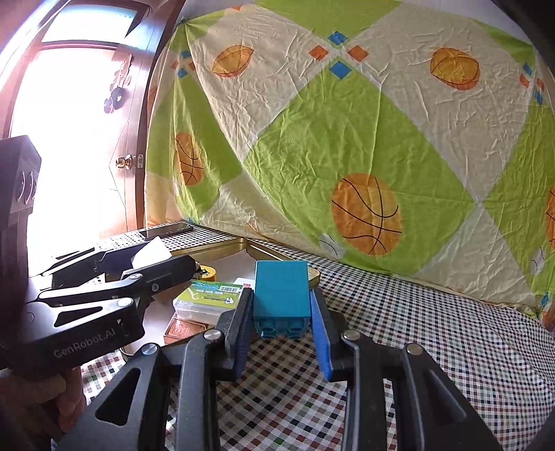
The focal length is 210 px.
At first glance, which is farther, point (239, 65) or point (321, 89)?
point (239, 65)

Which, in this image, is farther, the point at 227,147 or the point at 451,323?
the point at 227,147

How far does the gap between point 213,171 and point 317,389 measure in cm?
55.0

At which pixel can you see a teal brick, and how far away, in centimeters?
(282,289), 11.6 centimeters

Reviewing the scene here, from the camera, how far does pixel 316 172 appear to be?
42.2 cm

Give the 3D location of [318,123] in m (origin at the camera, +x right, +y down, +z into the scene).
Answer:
(0.079, -0.236, 0.388)

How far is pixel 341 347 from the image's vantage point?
7.2cm

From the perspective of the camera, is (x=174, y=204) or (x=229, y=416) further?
(x=174, y=204)

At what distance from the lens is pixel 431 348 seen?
217 mm

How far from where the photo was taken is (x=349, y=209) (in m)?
0.408

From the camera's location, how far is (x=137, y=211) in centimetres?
71.0

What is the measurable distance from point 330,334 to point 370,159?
1.237 ft

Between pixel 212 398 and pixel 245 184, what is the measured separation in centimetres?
51.9

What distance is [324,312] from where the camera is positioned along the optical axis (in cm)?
9.2

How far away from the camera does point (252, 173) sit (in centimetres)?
50.2

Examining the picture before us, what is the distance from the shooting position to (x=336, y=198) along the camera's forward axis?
0.415 meters

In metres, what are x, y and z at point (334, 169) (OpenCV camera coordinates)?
(0.108, -0.139, 0.403)

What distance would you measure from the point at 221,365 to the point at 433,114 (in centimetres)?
48.0
